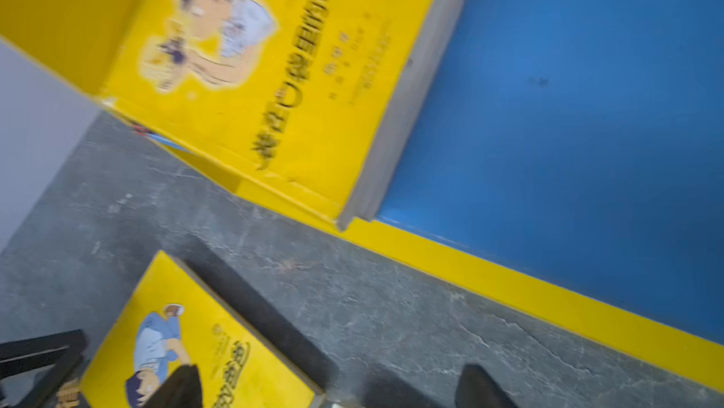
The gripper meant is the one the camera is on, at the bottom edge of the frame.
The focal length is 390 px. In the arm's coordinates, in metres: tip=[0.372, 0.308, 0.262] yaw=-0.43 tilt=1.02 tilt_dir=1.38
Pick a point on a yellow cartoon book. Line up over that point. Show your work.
Yellow cartoon book: pixel (281, 53)
Where the gripper would land: (441, 391)
Gap right in the image ~ -0.046 m
Gap up in the image ~ 0.165 m
Image right, in the arm's axes = (cos(yaw), sin(yaw)) = (cos(-0.43), sin(-0.43)) = (0.909, -0.417)
Image up, in the arm's axes = (-sin(yaw), cos(yaw)) = (0.417, 0.909)
Move = gap right * image right + gap up * image up = -0.046 * (0.909, -0.417) + 0.165 * (0.417, 0.909) = (0.027, 0.169) m
Goal = tip + move = (0.372, 0.308) + (0.027, 0.169) = (0.399, 0.477) m
Distance to move = sqrt(0.027**2 + 0.169**2) = 0.171 m
Lined up already (within 0.02 m)? 0.171 >= 0.02, so no
